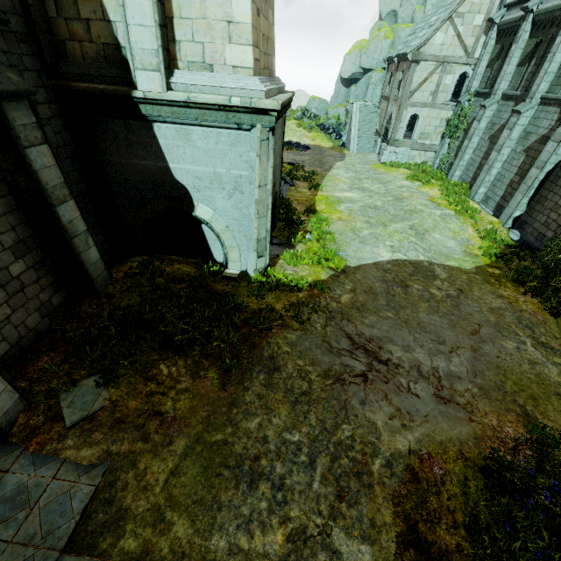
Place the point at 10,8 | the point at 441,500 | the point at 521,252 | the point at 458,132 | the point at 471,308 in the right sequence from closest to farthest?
the point at 441,500 → the point at 10,8 → the point at 471,308 → the point at 521,252 → the point at 458,132

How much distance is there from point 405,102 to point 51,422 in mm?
26955

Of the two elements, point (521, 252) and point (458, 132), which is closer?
point (521, 252)

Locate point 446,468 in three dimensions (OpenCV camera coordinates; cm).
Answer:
(314, 355, 530)

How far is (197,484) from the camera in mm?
4934

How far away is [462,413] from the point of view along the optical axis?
623 centimetres

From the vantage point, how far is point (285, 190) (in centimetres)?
1675

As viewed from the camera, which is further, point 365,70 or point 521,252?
point 365,70

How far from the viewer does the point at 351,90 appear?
35438 mm

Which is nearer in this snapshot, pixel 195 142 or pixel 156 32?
pixel 156 32

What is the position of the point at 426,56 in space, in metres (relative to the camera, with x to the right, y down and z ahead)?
(10.32, -15.84, 19.84)

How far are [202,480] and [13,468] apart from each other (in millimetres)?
3236

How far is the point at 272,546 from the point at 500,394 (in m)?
6.03

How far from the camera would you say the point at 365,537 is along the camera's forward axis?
174 inches

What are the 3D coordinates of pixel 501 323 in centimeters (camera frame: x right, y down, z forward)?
(698, 134, 884)

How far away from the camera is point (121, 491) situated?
475 centimetres

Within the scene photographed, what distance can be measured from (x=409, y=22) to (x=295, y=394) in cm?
4165

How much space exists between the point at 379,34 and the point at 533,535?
1639 inches

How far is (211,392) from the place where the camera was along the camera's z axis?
6.11 metres

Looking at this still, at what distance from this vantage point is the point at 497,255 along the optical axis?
1206 cm

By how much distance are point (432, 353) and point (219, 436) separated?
578cm

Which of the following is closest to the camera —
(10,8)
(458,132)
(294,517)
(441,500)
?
(294,517)

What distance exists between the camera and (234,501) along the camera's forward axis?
188 inches
